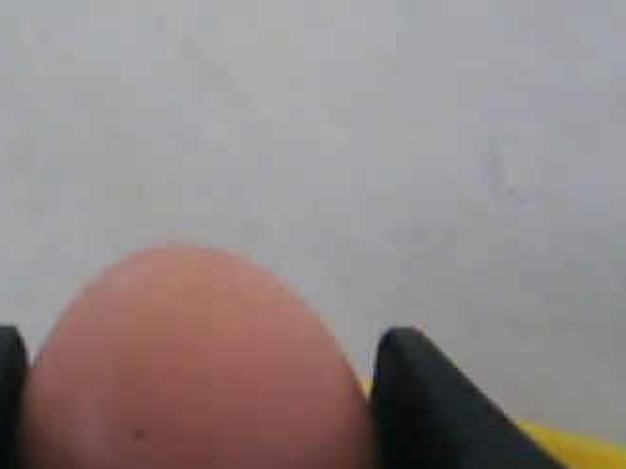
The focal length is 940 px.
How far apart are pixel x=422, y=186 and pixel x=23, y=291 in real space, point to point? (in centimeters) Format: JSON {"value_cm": 10.7}
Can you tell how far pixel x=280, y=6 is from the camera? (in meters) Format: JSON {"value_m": 0.307}
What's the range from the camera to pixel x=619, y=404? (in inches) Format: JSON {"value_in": 7.9}
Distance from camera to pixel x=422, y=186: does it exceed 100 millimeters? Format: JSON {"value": true}
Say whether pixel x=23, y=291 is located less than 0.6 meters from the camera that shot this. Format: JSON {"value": true}
